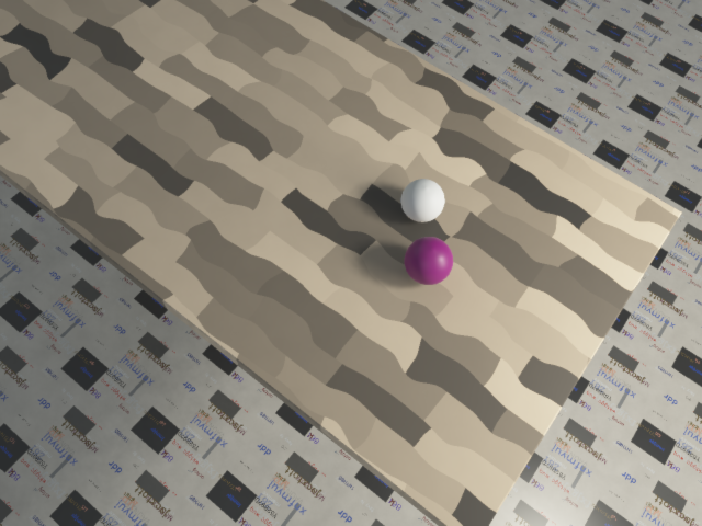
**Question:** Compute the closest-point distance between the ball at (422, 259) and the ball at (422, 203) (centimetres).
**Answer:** About 3.7 cm.

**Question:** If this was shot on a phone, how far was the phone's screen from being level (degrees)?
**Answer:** About 27 degrees.

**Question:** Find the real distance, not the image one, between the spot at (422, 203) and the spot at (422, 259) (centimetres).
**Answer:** About 9.8 cm.

